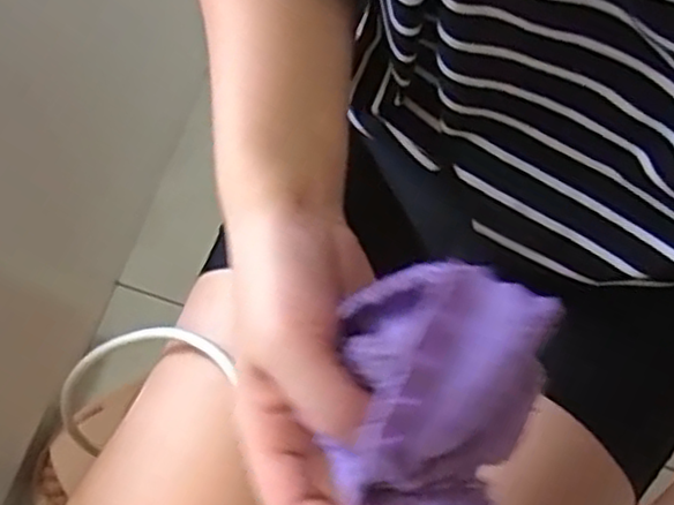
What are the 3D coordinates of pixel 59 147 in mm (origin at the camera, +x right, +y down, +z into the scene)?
(-235, -89, 681)

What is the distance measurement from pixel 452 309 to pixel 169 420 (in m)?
0.216

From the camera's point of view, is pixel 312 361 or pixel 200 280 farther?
pixel 200 280

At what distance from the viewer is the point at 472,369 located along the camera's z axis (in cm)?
24.1

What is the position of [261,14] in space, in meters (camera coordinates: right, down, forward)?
(-0.032, -0.103, 0.339)

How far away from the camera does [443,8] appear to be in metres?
0.317

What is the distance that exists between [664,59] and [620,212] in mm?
94

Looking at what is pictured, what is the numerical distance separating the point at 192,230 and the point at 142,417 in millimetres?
470

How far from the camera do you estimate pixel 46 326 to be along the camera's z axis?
2.361 ft

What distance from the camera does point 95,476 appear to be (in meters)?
0.406

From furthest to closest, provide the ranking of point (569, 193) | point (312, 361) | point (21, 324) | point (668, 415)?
point (21, 324) > point (668, 415) > point (569, 193) > point (312, 361)

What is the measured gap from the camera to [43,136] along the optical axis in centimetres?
66.2

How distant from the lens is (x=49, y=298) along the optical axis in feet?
2.352

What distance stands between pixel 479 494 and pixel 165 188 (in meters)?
0.642

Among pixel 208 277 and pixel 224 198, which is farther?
pixel 208 277

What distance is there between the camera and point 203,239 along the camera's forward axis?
0.878 metres

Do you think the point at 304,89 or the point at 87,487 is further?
the point at 87,487

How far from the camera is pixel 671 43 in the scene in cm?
28.5

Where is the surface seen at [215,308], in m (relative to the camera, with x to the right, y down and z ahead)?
(-0.066, 0.031, 0.430)

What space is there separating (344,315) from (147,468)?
16.9 cm

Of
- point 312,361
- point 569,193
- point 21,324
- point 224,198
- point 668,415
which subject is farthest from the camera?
point 21,324

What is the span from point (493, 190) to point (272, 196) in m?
0.132

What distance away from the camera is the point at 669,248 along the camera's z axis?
36.3 centimetres
